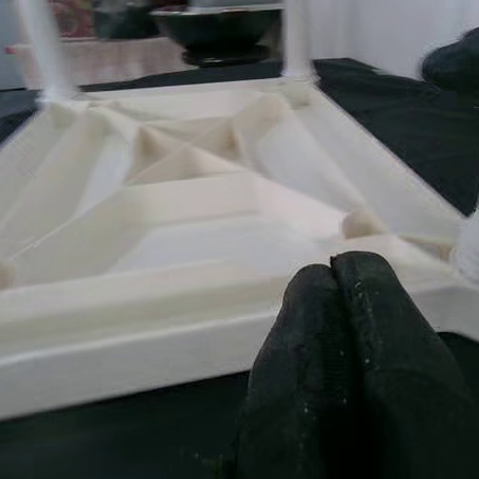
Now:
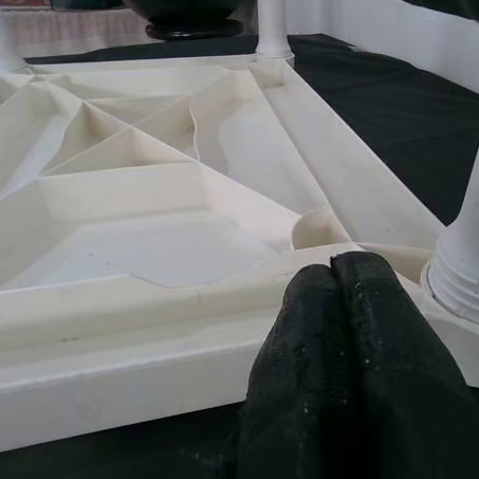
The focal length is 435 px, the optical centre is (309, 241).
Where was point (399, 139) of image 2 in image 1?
[422, 156]
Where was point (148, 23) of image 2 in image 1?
[184, 50]
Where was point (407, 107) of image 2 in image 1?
[430, 126]
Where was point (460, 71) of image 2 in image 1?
out of view
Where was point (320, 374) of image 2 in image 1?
on the gripper
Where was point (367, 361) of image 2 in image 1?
on the gripper
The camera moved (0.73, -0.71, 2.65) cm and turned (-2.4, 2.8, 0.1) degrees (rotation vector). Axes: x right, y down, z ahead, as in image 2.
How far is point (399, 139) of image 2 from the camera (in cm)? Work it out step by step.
Same point in image 1: (422, 156)
Lens distortion: small
Corrected for the turn = (422, 156) rotated by (2.4, -2.8, -0.1) degrees = (400, 138)
Disparity in x = 400 - 399 = 1 px, too small to triangulate
Estimated depth ~ 39.7 cm
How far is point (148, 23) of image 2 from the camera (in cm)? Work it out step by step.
Same point in image 1: (184, 50)
Lens distortion: too large to triangulate
Estimated depth ~ 81.9 cm
